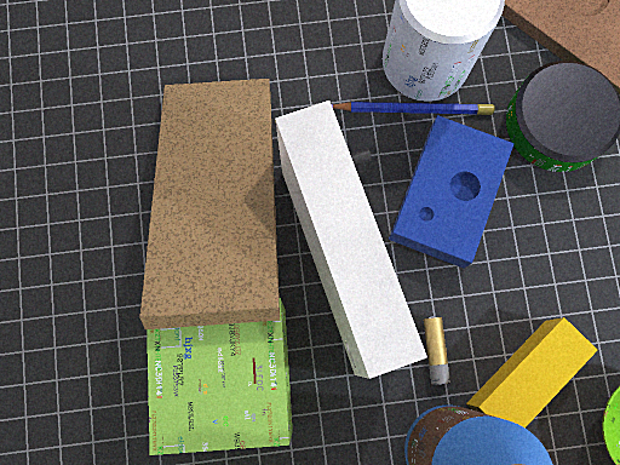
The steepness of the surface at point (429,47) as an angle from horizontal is 90°.
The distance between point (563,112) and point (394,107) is 5 in.
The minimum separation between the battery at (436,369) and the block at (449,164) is 2 in.
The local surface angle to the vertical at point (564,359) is 90°.
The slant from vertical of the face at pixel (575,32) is 90°.
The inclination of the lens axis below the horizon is 79°.
